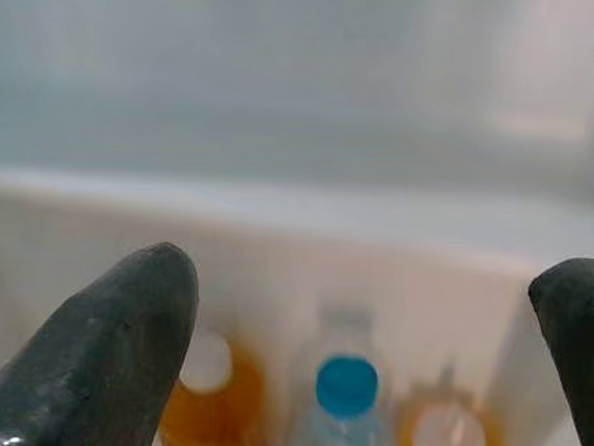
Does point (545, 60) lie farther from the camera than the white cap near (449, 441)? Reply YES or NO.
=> NO
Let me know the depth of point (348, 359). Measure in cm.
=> 27.0
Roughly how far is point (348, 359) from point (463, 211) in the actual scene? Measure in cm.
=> 13.2
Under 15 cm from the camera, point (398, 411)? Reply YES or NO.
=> NO
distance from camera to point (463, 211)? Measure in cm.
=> 16.1
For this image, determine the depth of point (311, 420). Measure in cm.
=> 27.8
